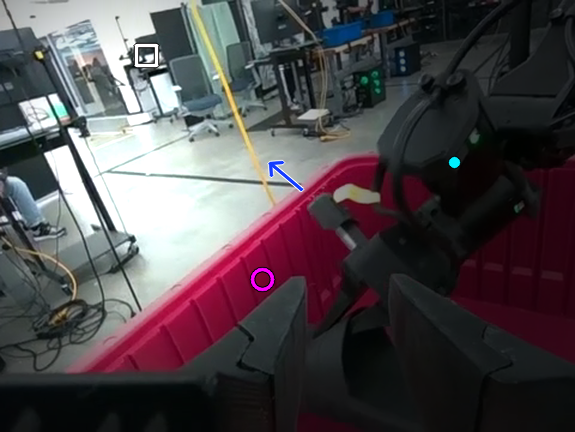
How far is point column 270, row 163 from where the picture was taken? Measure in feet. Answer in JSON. {"value_ft": 12.2}
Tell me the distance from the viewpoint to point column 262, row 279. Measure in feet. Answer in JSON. {"value_ft": 1.3}
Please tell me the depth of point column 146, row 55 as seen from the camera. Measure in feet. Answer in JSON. {"value_ft": 18.8}
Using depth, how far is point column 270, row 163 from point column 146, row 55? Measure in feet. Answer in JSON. {"value_ft": 10.8}
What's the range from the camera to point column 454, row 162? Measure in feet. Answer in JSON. {"value_ft": 0.8}
